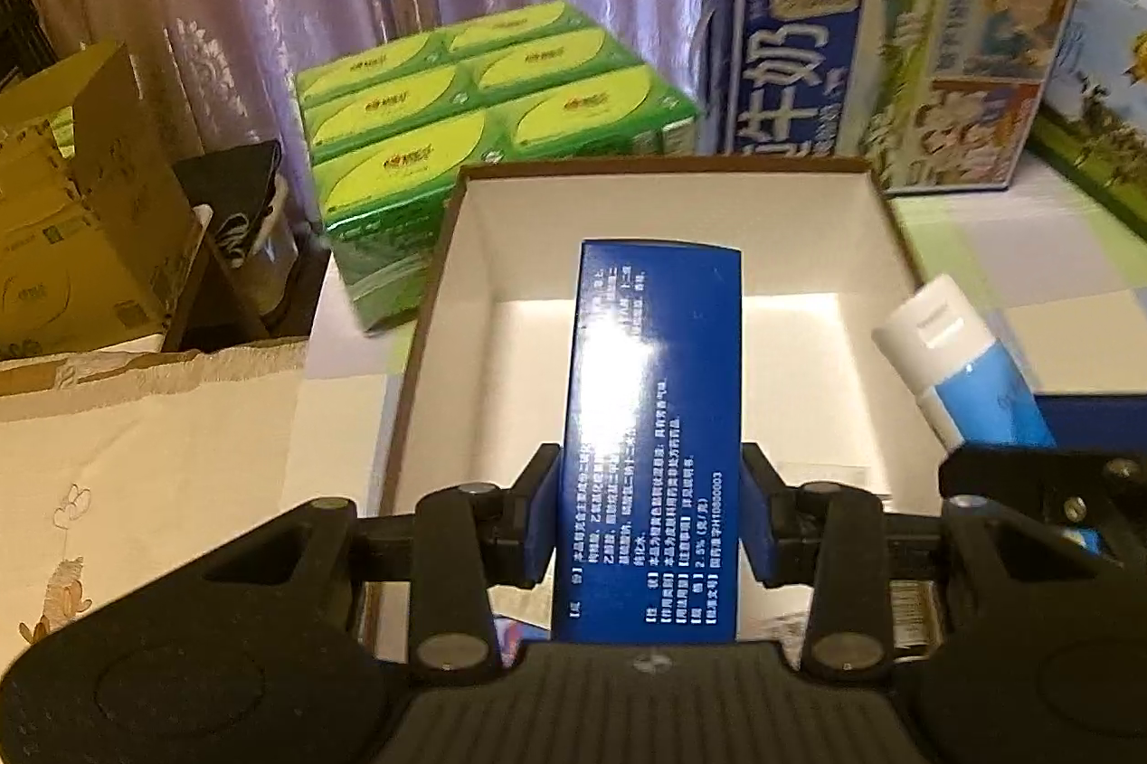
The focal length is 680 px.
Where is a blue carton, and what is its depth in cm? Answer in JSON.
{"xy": [650, 444], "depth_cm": 14.0}
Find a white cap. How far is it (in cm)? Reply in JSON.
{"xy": [932, 334], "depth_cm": 15.9}
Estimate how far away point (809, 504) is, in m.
0.113
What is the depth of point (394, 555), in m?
0.092
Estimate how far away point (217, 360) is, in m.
0.764
